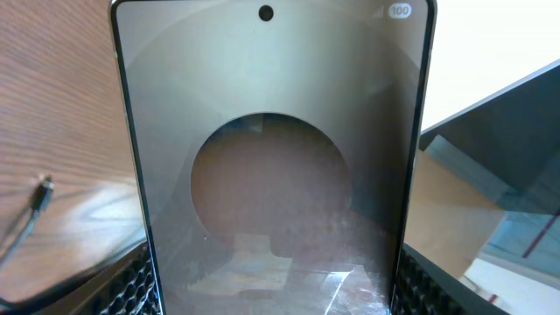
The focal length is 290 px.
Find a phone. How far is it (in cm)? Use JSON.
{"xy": [275, 84], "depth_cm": 7.6}
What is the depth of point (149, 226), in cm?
9.0
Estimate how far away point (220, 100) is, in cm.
7.8
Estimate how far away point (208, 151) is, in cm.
8.3
